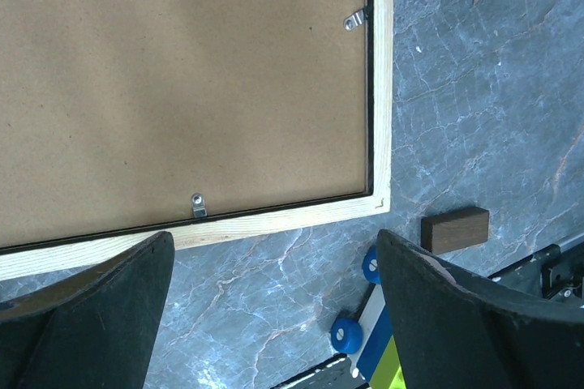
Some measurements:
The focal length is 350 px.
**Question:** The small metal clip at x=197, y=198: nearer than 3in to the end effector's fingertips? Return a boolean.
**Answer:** False

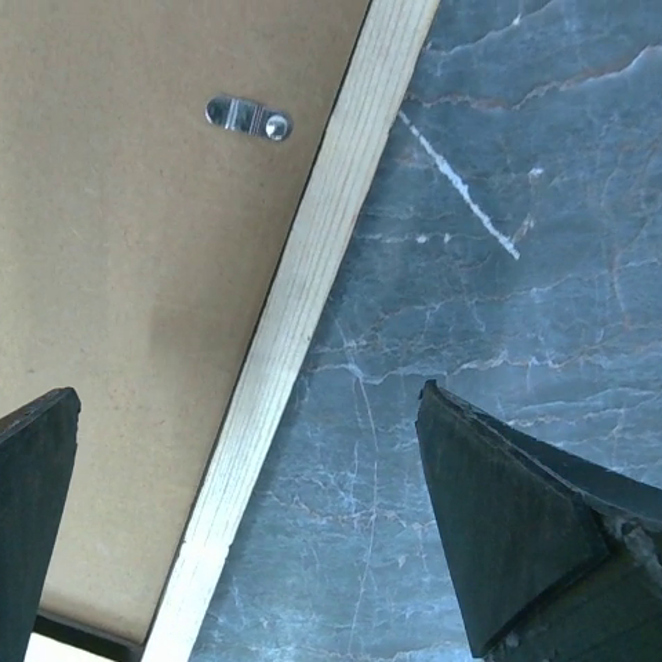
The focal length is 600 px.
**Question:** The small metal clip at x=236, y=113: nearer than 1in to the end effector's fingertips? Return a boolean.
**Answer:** False

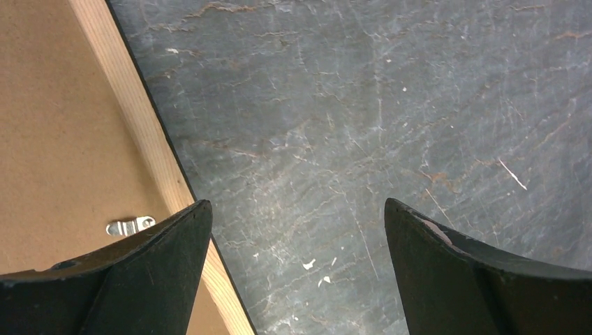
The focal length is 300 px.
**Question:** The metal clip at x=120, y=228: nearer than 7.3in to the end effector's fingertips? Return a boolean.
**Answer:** True

